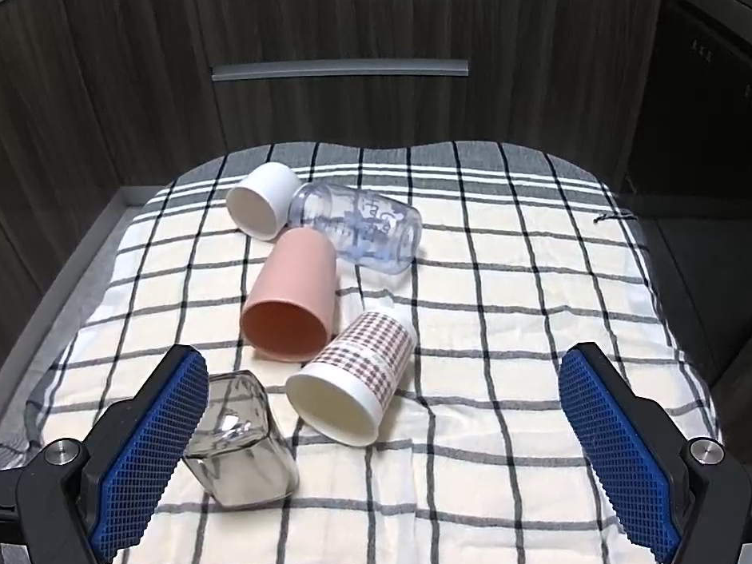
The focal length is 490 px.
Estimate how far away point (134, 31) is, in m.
1.030
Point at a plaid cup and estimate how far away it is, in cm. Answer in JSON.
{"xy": [361, 368], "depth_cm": 32.5}
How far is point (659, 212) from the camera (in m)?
0.941
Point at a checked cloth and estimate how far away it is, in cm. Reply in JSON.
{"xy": [536, 323], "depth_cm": 42.5}
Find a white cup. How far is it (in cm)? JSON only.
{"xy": [264, 201], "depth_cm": 49.4}
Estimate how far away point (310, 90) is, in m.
1.112
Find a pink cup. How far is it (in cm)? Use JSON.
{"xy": [292, 295], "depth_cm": 37.2}
